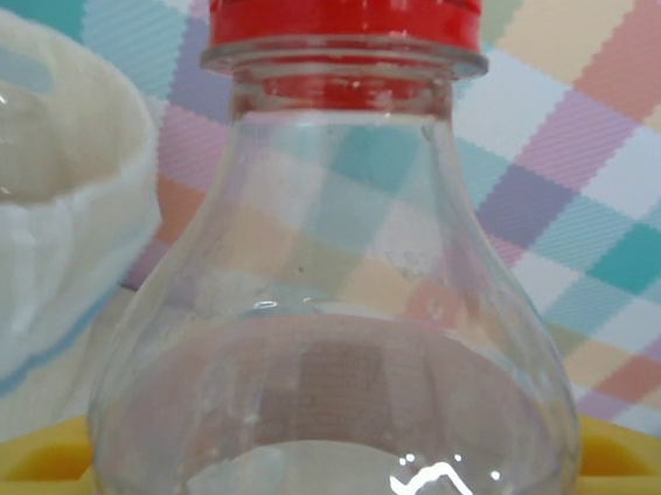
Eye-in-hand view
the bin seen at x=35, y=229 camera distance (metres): 0.208
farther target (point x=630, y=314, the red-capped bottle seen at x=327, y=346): point x=630, y=314
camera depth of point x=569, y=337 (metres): 0.644
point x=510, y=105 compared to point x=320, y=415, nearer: point x=320, y=415
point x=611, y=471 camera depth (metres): 0.065
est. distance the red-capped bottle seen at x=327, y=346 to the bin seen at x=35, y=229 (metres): 0.206
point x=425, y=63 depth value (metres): 0.061
